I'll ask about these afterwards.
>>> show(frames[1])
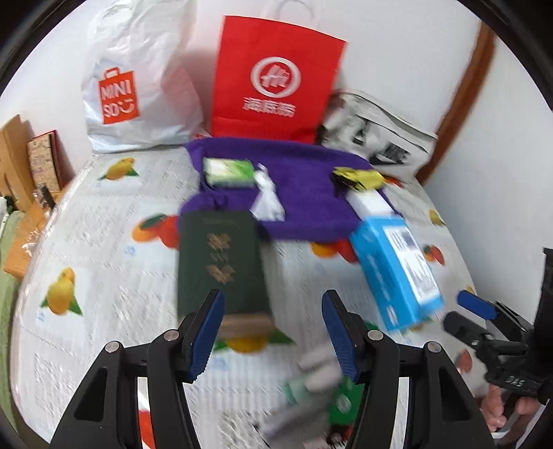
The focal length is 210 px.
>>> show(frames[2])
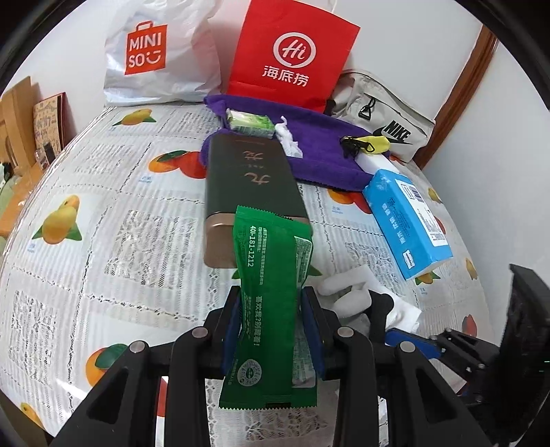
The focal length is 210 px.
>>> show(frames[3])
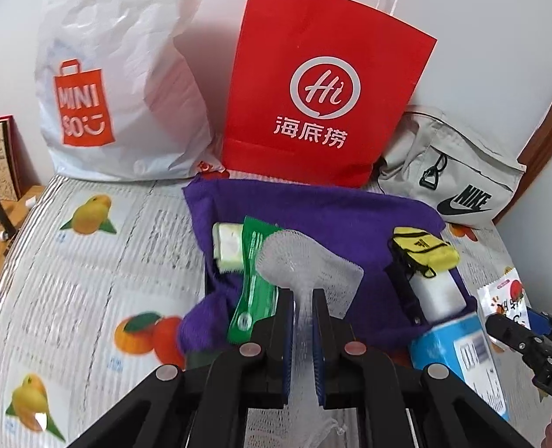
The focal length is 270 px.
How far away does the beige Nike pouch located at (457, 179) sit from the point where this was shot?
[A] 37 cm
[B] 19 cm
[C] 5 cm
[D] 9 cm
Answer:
A
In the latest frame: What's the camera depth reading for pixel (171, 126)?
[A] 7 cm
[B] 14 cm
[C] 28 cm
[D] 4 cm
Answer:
C
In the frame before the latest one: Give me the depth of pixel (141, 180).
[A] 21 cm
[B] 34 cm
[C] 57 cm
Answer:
A
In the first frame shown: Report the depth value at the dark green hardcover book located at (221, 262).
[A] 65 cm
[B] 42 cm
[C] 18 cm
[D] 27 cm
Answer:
C
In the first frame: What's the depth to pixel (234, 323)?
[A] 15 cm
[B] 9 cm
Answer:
A
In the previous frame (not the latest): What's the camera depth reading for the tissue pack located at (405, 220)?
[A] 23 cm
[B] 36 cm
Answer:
A
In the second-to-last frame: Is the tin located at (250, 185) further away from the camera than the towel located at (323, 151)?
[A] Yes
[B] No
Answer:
B
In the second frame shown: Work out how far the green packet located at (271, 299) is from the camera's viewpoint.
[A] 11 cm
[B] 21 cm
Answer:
A
